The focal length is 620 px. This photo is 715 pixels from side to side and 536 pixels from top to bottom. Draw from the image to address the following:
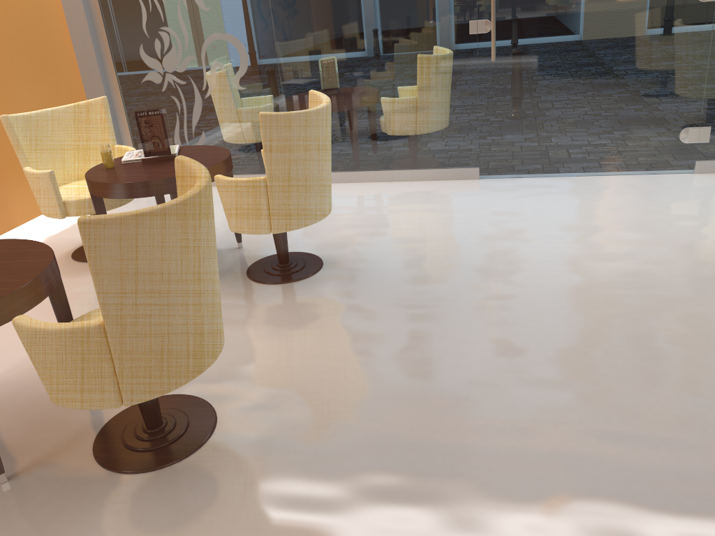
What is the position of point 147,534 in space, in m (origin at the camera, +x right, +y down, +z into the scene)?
(-0.67, 0.85, 1.97)

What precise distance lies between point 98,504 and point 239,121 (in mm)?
3962

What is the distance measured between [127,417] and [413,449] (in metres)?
1.20

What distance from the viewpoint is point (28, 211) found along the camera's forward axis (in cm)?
494

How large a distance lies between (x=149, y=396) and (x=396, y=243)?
231 centimetres

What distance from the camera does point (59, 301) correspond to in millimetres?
2587

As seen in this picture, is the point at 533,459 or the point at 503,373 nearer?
the point at 533,459

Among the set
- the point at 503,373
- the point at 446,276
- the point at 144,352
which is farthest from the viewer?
the point at 446,276

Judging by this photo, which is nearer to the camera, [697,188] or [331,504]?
[331,504]

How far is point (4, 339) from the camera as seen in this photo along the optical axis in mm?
3312

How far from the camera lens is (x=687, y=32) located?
14.6 ft

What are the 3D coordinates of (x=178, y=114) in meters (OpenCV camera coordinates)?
(-1.61, -1.38, 5.57)

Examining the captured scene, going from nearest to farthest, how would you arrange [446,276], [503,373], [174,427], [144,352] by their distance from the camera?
[144,352], [174,427], [503,373], [446,276]

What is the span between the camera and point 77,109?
4399mm

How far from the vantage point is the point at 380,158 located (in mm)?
5324

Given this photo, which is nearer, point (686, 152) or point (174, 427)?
point (174, 427)

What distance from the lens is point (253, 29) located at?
5.11 m

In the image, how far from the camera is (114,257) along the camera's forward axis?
5.83 ft

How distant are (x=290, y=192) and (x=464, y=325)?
1161 mm

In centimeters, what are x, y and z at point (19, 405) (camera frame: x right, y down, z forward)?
(-148, 60, 272)

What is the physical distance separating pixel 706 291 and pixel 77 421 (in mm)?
2995

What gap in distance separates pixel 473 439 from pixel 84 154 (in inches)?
141

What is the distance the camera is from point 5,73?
471cm
